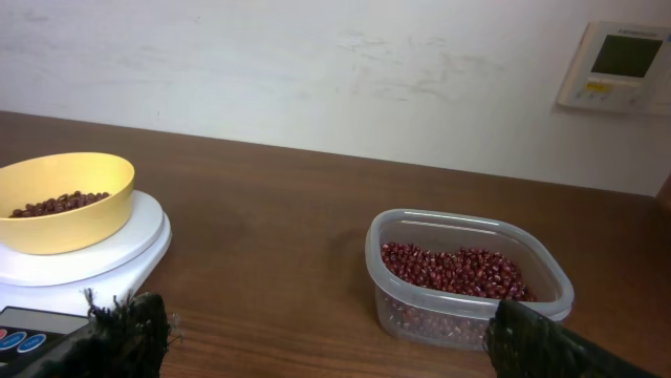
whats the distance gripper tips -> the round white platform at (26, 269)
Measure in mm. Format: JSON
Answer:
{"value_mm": 304}
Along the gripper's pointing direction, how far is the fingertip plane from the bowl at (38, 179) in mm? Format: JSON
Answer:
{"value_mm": 230}
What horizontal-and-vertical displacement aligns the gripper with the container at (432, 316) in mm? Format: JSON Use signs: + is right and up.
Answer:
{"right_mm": 76, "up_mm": -126}
